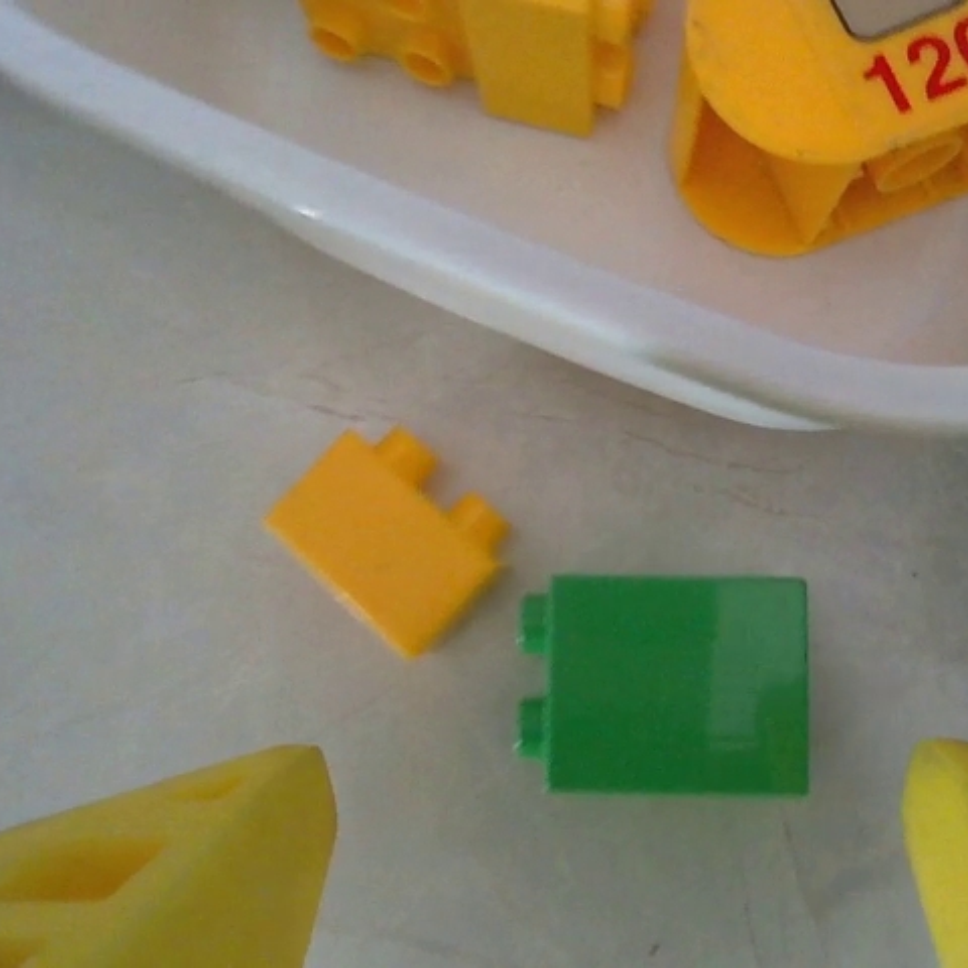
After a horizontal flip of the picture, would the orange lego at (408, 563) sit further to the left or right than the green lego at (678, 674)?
right
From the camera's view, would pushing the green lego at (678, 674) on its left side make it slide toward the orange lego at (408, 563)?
no
